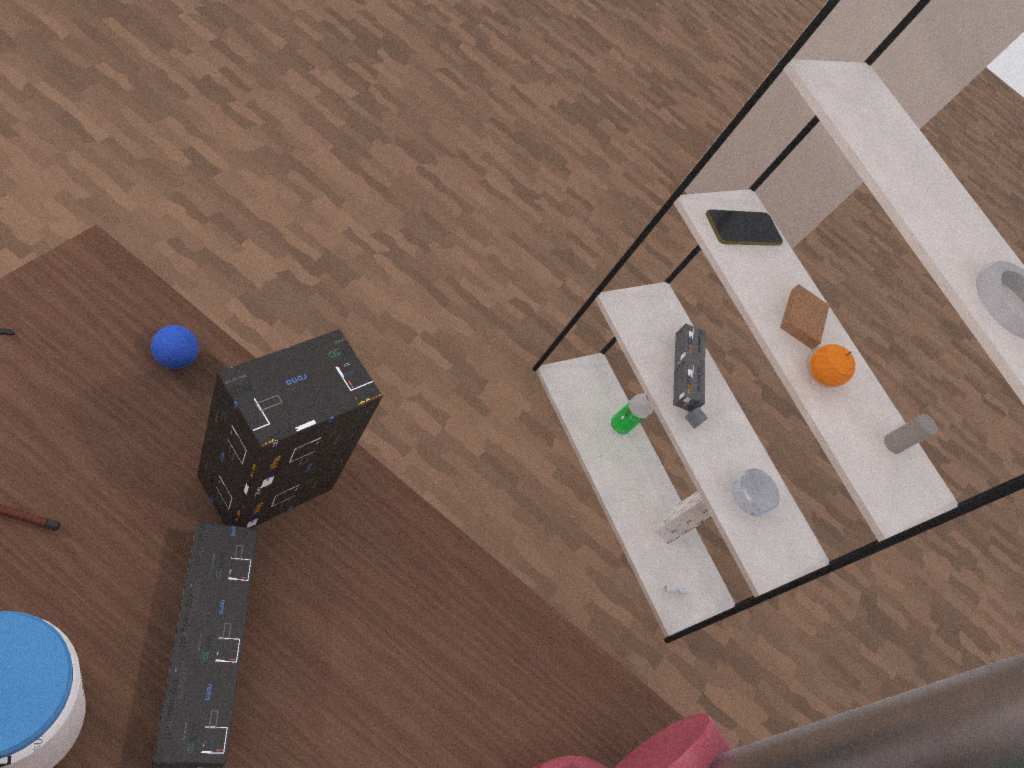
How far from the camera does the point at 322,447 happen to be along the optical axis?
615 millimetres

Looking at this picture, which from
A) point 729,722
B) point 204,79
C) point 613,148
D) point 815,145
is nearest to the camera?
point 729,722

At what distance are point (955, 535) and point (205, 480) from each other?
2087 millimetres

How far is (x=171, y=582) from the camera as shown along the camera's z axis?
64.4cm

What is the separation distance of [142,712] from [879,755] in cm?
50.3

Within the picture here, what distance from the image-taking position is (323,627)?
674 mm

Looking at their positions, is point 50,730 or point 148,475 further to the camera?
point 148,475

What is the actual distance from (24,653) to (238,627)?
16.2 centimetres

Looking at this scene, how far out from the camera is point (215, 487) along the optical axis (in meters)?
0.66

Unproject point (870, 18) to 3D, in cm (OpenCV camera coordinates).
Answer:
(85.3, -87.0, 189.3)

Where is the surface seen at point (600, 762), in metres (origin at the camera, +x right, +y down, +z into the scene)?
(0.079, 0.338, 0.710)

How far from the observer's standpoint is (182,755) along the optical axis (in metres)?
0.55

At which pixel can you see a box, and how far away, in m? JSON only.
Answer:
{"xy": [284, 428], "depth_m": 0.552}

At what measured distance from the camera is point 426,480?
159.7 centimetres

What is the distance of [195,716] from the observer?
0.57 metres

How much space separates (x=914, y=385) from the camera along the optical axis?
240.4 cm

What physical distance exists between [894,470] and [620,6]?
2186 mm
